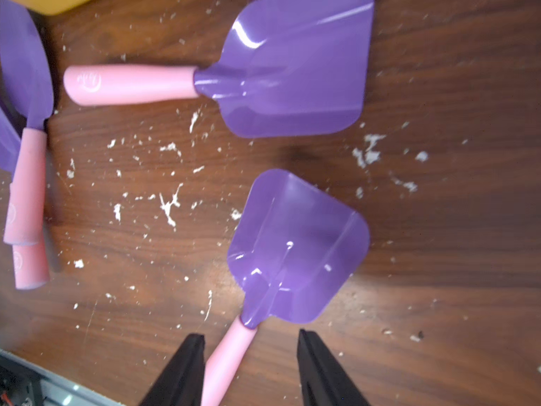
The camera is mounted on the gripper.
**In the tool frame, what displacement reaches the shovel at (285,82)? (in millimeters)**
25 mm right, 89 mm up, 96 mm forward

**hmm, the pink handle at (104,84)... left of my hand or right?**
Left

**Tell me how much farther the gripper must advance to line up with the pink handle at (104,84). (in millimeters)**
132 mm

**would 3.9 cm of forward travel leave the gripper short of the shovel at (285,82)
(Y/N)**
Y

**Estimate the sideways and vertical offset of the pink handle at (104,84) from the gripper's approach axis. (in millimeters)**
102 mm left, 89 mm up

